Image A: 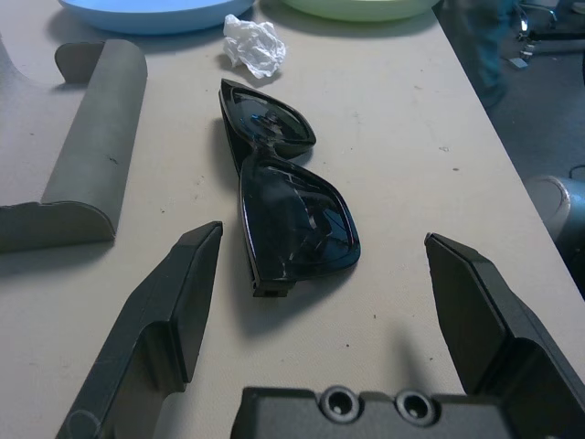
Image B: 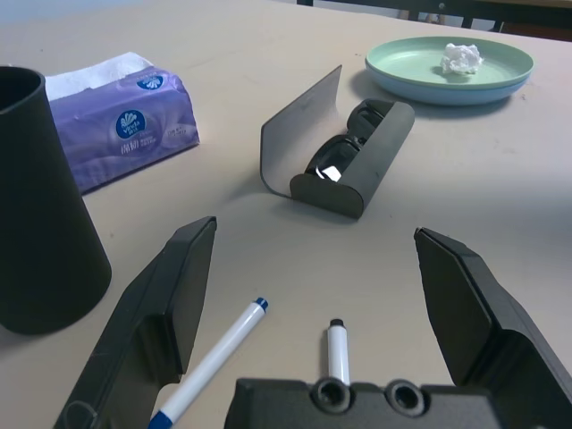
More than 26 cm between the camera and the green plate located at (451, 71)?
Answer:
yep
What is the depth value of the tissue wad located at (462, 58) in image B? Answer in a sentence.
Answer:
Looking through the camera, the tissue wad located at (462, 58) in image B is about 43.5 cm away.
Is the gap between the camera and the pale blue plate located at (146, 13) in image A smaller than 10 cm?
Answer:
nope
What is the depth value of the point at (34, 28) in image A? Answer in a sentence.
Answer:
The photo places the point at (34, 28) in image A at a depth of 31.9 cm.
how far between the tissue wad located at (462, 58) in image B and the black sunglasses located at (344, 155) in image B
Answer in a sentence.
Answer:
As the crow flies, the tissue wad located at (462, 58) in image B to the black sunglasses located at (344, 155) in image B is 27.9 cm.
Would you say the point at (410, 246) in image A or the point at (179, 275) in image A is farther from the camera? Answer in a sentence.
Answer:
Depth comparison of the point at (410, 246) in image A and the point at (179, 275) in image A: the farther is the point at (410, 246) in image A.
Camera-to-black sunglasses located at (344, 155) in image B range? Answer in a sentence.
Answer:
From the lens, the black sunglasses located at (344, 155) in image B is about 27.6 cm away.
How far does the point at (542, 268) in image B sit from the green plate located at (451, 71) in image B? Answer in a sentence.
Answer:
The distance separating the green plate located at (451, 71) in image B and the point at (542, 268) in image B is roughly 32.2 cm.
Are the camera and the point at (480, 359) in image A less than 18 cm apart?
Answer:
yep
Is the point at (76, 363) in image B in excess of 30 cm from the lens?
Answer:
nope
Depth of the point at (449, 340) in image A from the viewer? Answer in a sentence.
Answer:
The estimated depth of the point at (449, 340) in image A from the camera is 10.5 cm.
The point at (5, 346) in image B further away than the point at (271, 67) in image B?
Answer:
nope
